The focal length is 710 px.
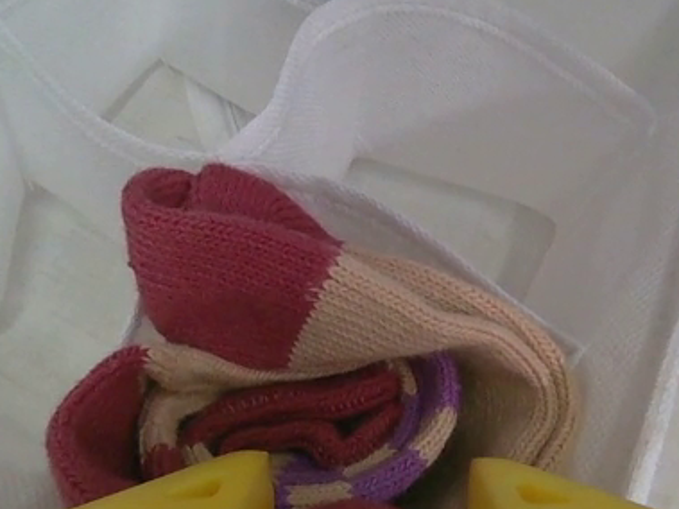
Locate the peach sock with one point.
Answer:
(323, 336)

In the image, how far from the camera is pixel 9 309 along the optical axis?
0.211 m

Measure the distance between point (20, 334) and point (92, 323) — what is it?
0.020m

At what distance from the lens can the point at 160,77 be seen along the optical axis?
0.246 metres

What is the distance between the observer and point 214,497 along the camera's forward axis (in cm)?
7.8

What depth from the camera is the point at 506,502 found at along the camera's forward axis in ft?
0.252

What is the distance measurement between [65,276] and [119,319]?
2.2 cm

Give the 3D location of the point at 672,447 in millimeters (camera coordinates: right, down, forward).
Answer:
(104, 60, 217)

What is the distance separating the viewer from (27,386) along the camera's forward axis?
20.2cm

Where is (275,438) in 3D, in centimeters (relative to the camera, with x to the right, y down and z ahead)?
(-0.9, 2.7, 10.5)

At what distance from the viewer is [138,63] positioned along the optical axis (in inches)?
9.27

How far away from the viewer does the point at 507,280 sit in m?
0.233

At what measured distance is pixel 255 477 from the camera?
0.085 meters

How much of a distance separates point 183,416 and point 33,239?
13.5 centimetres

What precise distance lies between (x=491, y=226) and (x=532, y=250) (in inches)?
0.63
